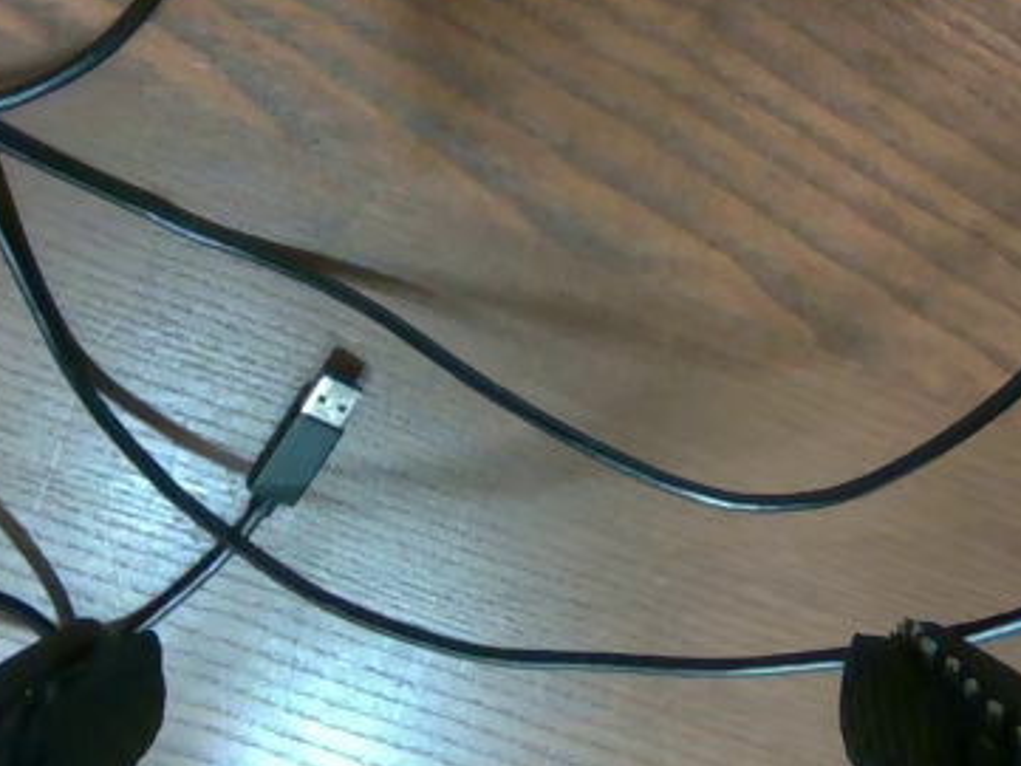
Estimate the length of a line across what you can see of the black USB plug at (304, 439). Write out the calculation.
Real size ≈ 4.4 cm
Edges: (265, 501), (354, 363)
Size in the image = √((354 - 265)² + (501 - 363)²) = 164 px
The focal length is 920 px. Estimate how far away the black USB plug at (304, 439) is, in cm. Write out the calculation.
Depth = focal length · real size / size in the image = 920 · 4.4 / 164 = 24.7 cm
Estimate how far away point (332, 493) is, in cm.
25.8
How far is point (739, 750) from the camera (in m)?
0.295
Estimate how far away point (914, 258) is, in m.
0.264
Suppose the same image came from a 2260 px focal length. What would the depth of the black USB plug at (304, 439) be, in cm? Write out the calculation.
Depth = focal length · real size / size in the image = 2260 · 4.4 / 164 = 60.6 cm
